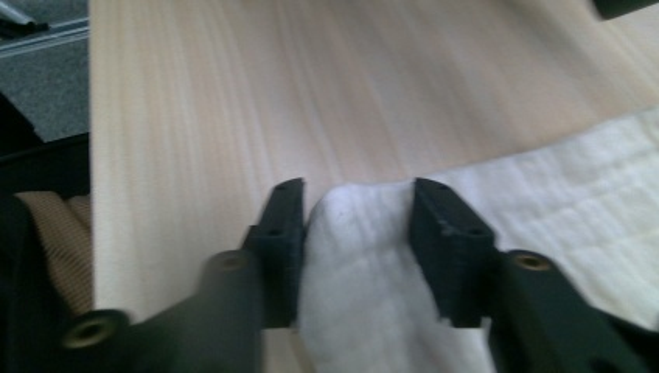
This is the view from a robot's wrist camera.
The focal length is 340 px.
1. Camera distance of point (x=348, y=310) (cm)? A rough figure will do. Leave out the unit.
8
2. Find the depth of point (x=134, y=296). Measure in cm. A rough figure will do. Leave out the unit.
10
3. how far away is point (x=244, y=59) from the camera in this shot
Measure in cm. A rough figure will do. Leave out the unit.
14
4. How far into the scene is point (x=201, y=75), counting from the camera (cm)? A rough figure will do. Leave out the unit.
14
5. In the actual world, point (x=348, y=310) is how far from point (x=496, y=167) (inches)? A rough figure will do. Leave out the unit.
3
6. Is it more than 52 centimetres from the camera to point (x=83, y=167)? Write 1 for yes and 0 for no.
0
